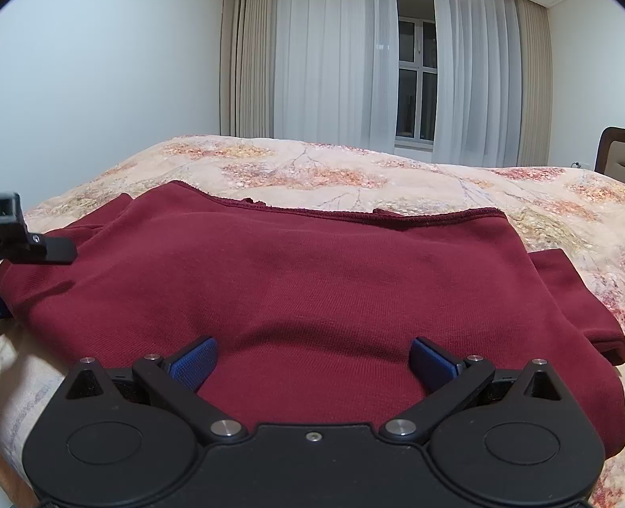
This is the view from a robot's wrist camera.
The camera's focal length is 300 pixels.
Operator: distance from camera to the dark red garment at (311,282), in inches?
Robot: 6.8 inches
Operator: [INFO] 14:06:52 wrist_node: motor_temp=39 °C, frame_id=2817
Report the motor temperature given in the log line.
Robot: 39 °C
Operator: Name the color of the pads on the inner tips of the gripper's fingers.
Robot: The pads are blue.
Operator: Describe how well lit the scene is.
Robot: Brightly and evenly lit
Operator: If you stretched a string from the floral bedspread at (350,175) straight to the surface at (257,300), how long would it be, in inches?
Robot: 17.4 inches
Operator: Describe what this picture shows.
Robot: A gripper is in front of a dark red garment lying on a floral-covered surface, with curtains and a window in the background.
